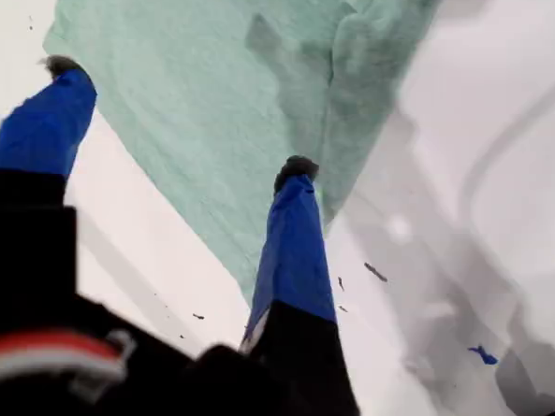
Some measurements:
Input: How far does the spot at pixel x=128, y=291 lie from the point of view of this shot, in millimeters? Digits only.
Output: 385
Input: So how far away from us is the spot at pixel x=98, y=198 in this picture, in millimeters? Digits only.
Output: 370
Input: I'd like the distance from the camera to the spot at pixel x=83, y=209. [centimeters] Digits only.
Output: 38.3
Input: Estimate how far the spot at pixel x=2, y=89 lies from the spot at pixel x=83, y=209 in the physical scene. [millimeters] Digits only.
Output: 139
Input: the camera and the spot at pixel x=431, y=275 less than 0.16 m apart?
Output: no
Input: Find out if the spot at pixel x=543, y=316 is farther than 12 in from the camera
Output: no
